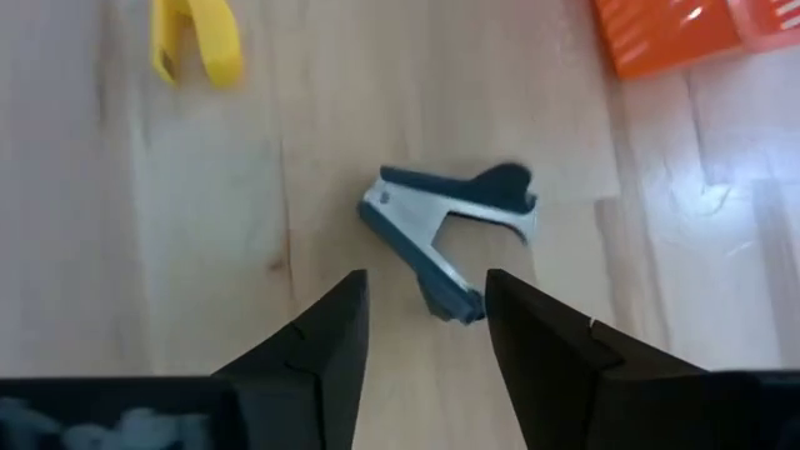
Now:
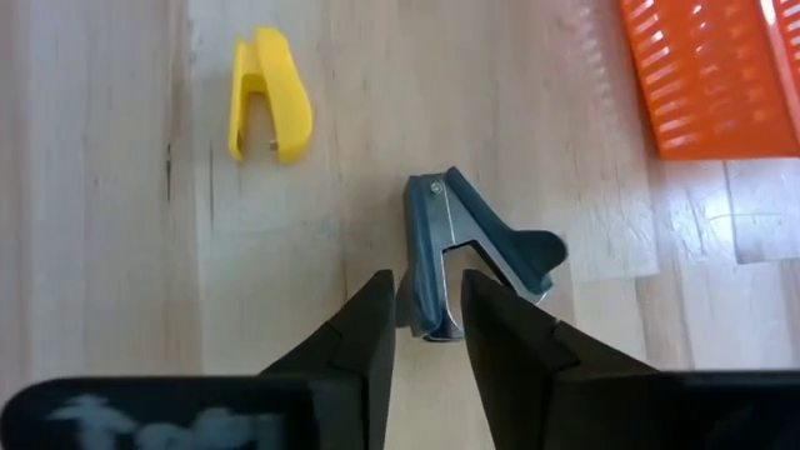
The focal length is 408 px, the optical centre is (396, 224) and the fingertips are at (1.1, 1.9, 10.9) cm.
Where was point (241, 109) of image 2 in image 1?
[166, 26]
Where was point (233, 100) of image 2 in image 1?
[153, 13]
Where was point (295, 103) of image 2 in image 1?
[218, 15]
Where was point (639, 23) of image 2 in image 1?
out of view
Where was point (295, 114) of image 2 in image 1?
[219, 27]
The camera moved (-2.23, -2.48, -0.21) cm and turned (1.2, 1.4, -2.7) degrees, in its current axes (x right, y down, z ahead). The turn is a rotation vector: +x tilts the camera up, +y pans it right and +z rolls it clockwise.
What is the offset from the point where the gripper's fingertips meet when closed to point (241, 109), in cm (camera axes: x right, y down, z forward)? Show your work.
Match in image 1: (166, 26)
Lens distortion: small
Corrected for the turn = (166, 26) rotated by (-1.2, -1.4, 2.7) degrees = (165, 23)
Shift in y = 23 - 109 = -86 px
Pixels from centre = 23 - 224 = -201 px
Depth = (focal length · move down - pixels from centre · move ahead) / shift = (408 · (-2.48) - (-201) · (-0.21)) / (-86) = (-1011.84 - 42.21) / (-86) = -1054.05 / (-86) = 12.3 cm
Right of the camera = (x - centre x) · depth / focal length = (241 - 396) · 12.3 / 408 = -4.7 cm
Down from the camera = (y - centre y) · depth / focal length = (109 - 224) · 12.3 / 408 = -3.5 cm
Offset = (right, down, depth) - fingertips = (-4.7, -3.5, 12.3) - (1.1, 1.9, 10.9) = (-5.8, -5.4, 1.4) cm
Between the fingers? no
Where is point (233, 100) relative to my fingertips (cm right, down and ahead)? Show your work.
Match in image 1: (153, 13)
Lens distortion: small
Corrected for the turn = (153, 13) rotated by (-1.2, -1.4, 2.7) degrees = (152, 9)
Shift in y = 9 - 100 = -91 px
Pixels from centre = 9 - 224 = -215 px
Depth = (focal length · move down - pixels from centre · move ahead) / shift = (408 · (-2.48) - (-215) · (-0.21)) / (-91) = (-1011.84 - 45.15) / (-91) = -1056.99 / (-91) = 11.6 cm
Right of the camera = (x - centre x) · depth / focal length = (233 - 396) · 11.6 / 408 = -4.6 cm
Down from the camera = (y - centre y) · depth / focal length = (100 - 224) · 11.6 / 408 = -3.5 cm
Offset = (right, down, depth) - fingertips = (-4.6, -3.5, 11.6) - (1.1, 1.9, 10.9) = (-5.7, -5.4, 0.7) cm
Between the fingers? no
